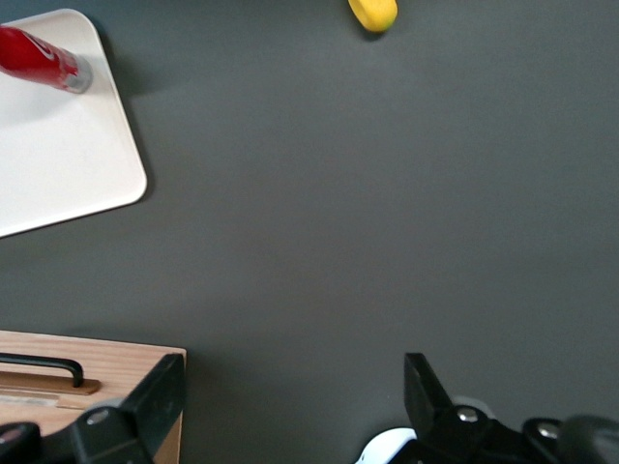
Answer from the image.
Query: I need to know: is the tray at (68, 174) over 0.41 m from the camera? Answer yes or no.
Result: yes
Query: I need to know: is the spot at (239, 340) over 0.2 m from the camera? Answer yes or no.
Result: yes
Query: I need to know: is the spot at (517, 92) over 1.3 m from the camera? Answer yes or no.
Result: no
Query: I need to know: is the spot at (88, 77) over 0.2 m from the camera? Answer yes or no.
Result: yes
